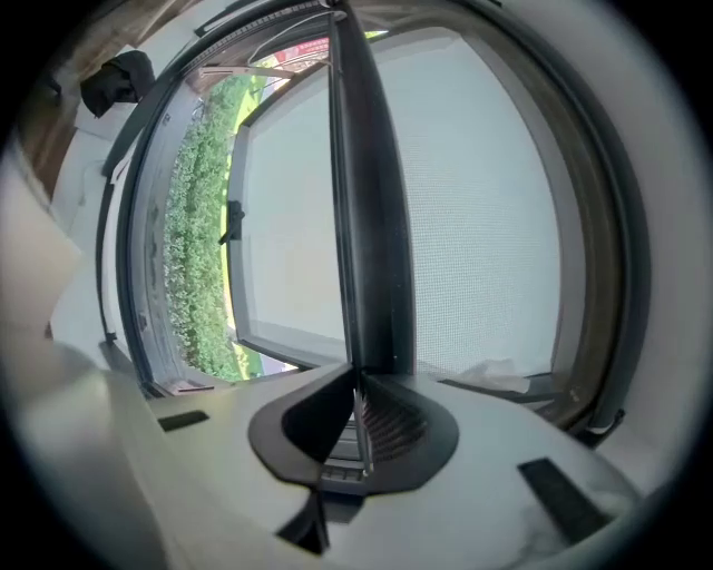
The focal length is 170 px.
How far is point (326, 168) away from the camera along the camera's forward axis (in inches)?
12.21

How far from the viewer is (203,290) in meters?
2.926

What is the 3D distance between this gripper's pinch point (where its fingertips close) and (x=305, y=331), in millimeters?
295

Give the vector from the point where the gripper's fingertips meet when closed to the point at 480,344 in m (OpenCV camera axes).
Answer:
(0.200, 0.046, 0.113)

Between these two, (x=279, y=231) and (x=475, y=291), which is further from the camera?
(x=279, y=231)

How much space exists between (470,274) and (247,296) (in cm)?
58.1

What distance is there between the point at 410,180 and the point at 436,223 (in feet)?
0.275

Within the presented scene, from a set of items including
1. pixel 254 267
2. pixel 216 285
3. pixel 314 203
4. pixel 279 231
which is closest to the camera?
pixel 314 203

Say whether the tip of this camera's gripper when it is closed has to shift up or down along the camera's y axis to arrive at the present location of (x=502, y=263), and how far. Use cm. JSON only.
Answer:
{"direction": "up", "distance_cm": 8.0}

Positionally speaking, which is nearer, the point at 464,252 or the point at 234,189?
the point at 464,252

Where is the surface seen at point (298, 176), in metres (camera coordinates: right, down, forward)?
(-0.141, -0.248, 0.345)

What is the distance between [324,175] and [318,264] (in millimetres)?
189

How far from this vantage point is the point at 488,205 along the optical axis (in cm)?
20.1

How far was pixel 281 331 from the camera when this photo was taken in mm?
414

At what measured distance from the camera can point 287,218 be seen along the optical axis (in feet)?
1.207

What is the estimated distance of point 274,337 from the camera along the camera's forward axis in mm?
432

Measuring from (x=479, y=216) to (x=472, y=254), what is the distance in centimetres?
5.9

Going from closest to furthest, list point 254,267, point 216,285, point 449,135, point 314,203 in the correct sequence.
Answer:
point 449,135
point 314,203
point 254,267
point 216,285

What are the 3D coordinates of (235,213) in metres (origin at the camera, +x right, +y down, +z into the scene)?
(-0.384, -0.215, 0.438)

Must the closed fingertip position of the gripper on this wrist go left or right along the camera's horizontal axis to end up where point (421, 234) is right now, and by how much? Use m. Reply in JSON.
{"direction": "right", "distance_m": 0.108}

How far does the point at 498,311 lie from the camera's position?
0.207 meters

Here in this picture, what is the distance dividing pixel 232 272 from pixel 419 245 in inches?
20.77

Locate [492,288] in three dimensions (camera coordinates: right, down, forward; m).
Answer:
(0.200, 0.011, 0.210)

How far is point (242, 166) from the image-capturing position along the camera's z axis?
0.446 m

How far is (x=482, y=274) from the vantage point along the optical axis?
21.5cm

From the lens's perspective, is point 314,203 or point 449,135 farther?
point 314,203

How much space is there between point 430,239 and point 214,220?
4832 millimetres
